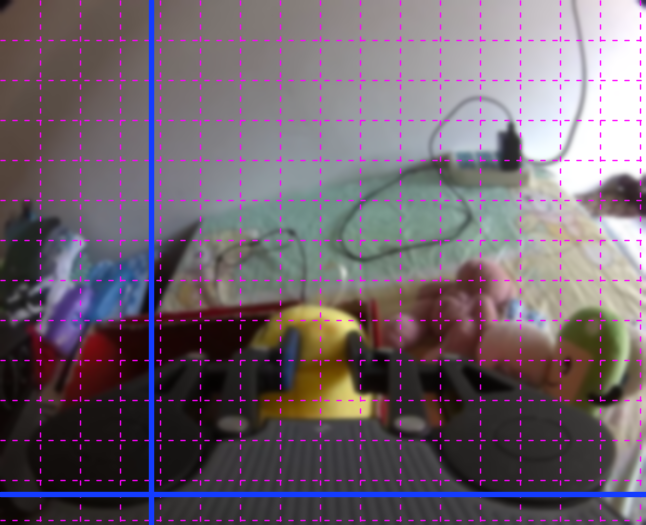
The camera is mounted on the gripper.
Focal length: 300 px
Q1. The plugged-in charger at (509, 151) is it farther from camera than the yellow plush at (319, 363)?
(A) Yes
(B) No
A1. A

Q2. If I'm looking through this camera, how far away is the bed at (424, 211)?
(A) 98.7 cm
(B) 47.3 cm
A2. B

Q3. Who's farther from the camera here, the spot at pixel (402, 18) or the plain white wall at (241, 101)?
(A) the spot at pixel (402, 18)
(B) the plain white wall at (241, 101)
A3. B

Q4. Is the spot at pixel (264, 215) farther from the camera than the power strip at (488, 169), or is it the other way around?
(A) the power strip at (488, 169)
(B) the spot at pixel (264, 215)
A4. B

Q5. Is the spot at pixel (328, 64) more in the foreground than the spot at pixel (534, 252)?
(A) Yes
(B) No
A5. B

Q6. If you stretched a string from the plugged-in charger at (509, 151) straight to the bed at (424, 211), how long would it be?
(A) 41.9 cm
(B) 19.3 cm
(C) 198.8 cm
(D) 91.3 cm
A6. B

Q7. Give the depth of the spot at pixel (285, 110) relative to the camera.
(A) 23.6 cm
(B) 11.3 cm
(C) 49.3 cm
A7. C

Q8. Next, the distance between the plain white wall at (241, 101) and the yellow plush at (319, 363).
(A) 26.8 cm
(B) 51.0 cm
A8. B

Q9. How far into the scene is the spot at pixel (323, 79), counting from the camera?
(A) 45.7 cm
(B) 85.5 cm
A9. A

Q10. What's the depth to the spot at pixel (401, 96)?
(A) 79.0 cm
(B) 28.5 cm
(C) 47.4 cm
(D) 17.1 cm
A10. C

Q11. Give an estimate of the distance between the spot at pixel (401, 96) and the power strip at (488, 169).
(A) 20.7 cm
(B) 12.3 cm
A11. A

